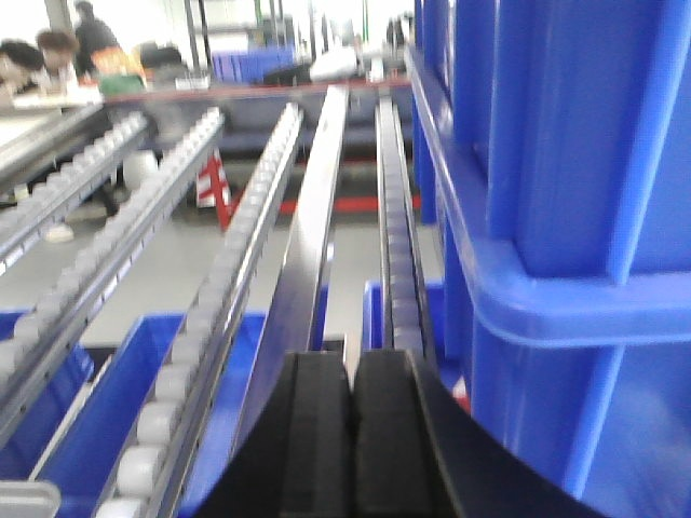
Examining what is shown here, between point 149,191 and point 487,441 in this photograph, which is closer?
point 487,441

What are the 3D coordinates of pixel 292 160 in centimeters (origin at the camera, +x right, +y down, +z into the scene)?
(-8.6, -12.8, 85.6)

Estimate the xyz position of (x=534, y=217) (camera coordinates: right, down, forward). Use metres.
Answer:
(0.070, -0.008, 0.197)

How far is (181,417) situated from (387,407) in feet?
1.054

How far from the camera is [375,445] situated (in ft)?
0.280

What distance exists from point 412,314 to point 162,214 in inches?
16.18

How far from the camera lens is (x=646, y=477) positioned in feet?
0.851

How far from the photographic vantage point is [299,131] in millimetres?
953

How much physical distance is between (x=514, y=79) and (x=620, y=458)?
18.1 cm

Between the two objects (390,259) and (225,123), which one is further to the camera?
(225,123)

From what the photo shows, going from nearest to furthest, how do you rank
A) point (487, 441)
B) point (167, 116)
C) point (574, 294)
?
1. point (487, 441)
2. point (574, 294)
3. point (167, 116)

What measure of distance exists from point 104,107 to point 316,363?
40.97 inches

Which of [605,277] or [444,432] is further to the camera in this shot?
[605,277]

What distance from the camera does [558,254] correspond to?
197 millimetres

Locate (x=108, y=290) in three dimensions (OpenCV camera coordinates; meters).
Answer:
(-0.252, 0.054, 0.568)

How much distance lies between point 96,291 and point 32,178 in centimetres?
41.1

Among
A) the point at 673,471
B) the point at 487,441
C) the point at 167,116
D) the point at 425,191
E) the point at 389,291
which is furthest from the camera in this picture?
the point at 167,116

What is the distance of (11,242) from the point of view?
1.990ft

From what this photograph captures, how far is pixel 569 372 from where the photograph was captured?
8.59 inches

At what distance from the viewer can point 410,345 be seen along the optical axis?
0.405m

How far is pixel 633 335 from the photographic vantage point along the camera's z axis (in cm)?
18.1

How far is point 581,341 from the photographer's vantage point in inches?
7.17

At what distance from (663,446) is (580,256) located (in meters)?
0.118
